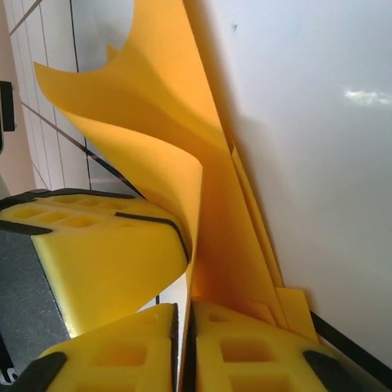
**Question:** Determine the distance from the paper at pixel <222, 204> to the spot at pixel <104, 117>.
**Answer:** Around 65 mm, point to point.

**Question:** Depth reading at the paper at pixel <222, 204>?
**Answer:** The camera is 84 mm from the paper at pixel <222, 204>.

**Question:** The spot at pixel <308, 238> is how far from the camera?
**Answer:** Roughly 66 mm.

**Question:** How far off is the spot at pixel <111, 297> from whoever took this picture?
**Answer:** Depth: 84 mm.

**Question:** Estimate the camera's range to the spot at pixel <140, 336>.
**Answer:** About 69 mm from the camera.

**Question:** Along the camera's viewing axis, how much farther is the spot at pixel <121, 251> than the spot at pixel <200, 375>?
**Answer:** Roughly 27 mm farther from the camera.

**Question:** The spot at pixel <111, 297> to the spot at pixel <121, 251>, how far?
**Answer:** Around 12 mm, point to point.

**Question:** If you measured straight from the spot at pixel <308, 238> to the spot at pixel <140, 336> with a ruler, what would you get?
**Answer:** roughly 41 mm

